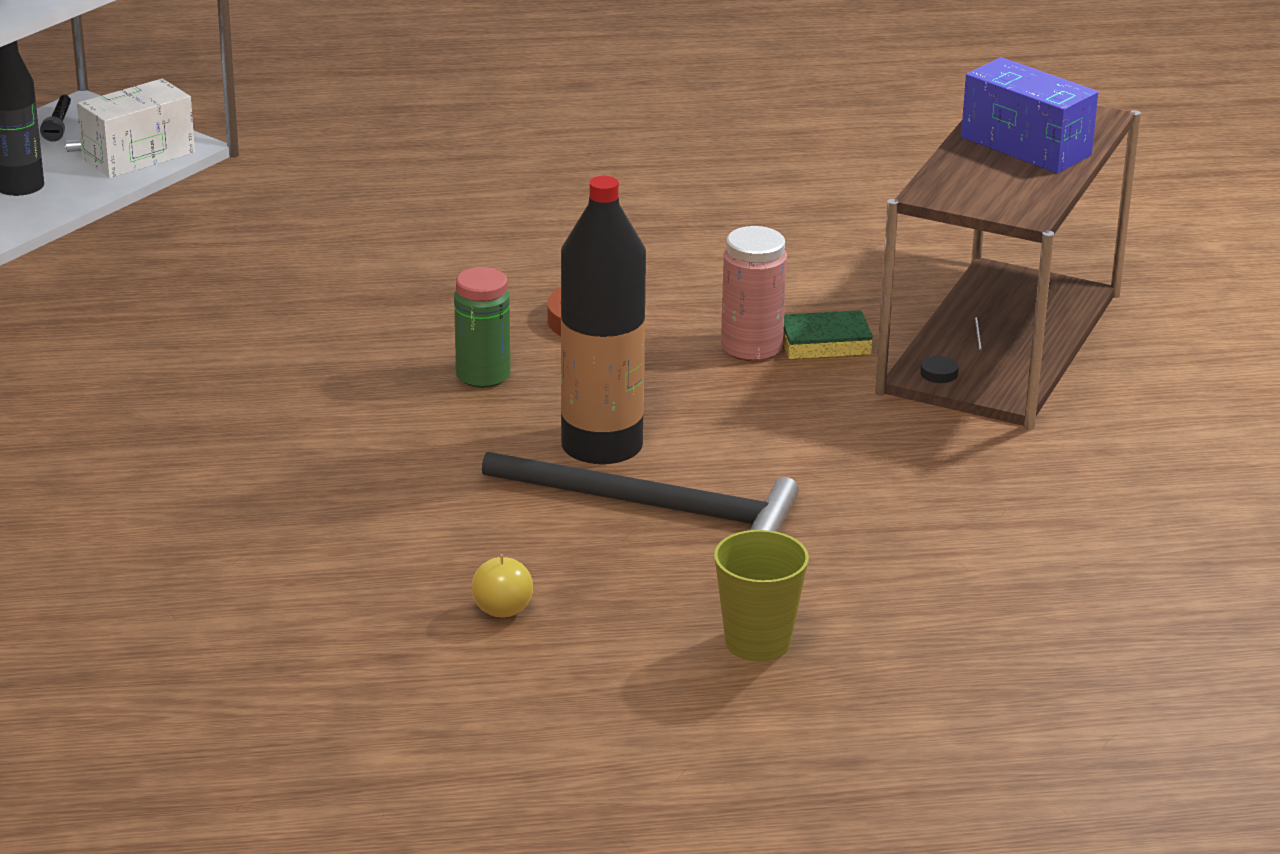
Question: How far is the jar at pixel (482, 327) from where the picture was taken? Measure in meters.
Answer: 3.08

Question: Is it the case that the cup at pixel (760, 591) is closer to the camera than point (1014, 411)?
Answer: yes

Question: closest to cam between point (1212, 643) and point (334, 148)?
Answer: point (1212, 643)

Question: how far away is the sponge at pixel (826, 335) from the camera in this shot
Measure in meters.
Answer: 3.19

